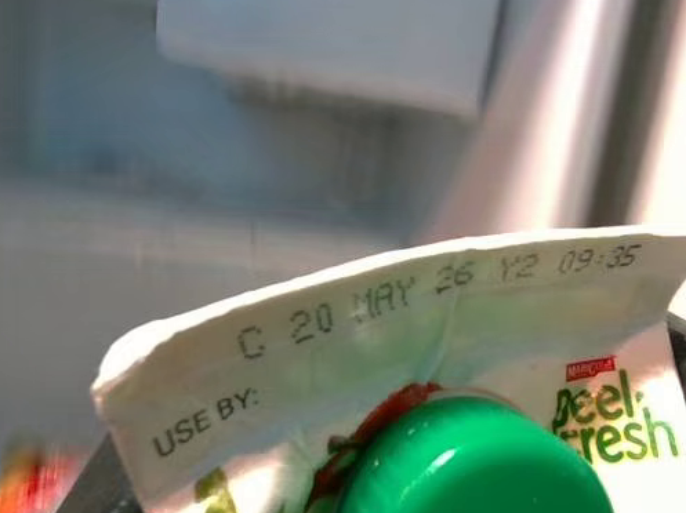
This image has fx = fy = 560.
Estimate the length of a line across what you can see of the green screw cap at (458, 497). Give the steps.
Physical span ≈ 3.1 cm
Edges: (340, 497), (608, 497)
Span in pixels = 608 - 340 = 268 px
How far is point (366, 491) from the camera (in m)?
0.061
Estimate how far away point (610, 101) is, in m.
0.239
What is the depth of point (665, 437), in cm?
7.4
